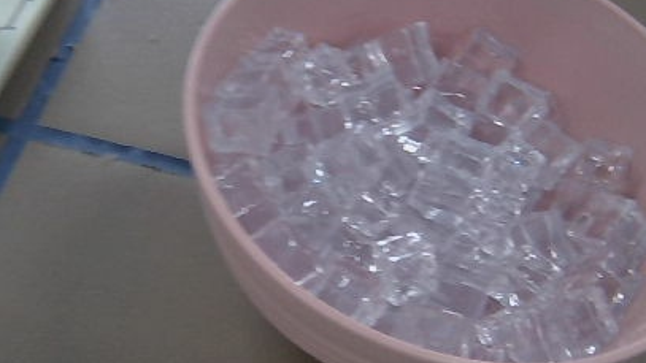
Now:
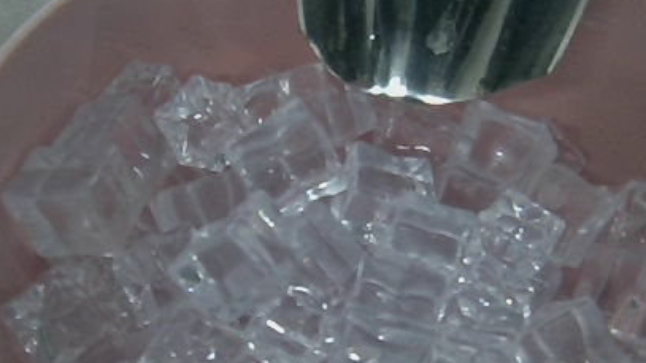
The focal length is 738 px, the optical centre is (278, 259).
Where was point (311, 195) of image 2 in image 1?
[387, 131]
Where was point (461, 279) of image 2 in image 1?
[479, 189]
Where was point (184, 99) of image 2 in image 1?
[312, 58]
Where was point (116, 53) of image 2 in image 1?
[265, 21]
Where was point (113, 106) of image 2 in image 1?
[261, 57]
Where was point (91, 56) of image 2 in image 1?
[251, 22]
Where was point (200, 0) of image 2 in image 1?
out of view
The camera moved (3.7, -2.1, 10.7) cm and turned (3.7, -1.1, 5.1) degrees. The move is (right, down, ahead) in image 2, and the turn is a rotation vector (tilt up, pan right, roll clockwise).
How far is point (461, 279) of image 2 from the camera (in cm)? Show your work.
Match in image 1: (479, 189)
Lens distortion: small
With the camera's turn undone = (479, 189) rotated by (-3.7, 1.1, -5.1) degrees = (488, 218)
Parallax in y = 218 - 279 = -61 px
Pixels from centre = 218 - 259 = -41 px
Depth = (focal length * move down - pixels from centre * move ahead) / parallax = (738 * (-2.1) - (-41) * 10.7) / (-61) = (-1549.8 - (-438.7)) / (-61) = -1111.1 / (-61) = 18.2 cm
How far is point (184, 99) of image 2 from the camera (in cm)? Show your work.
Match in image 1: (312, 58)
Lens distortion: small
With the camera's turn undone = (312, 58) rotated by (-3.7, 1.1, -5.1) degrees = (310, 105)
Parallax in x = 310 - 184 = 126 px
Pixels from centre = 310 - 278 = 32 px
Depth = (focal length * move right - pixels from centre * move ahead) / parallax = (738 * 3.7 - 32 * 10.7) / 126 = (2730.6 - 342.4) / 126 = 2388.2 / 126 = 19.0 cm
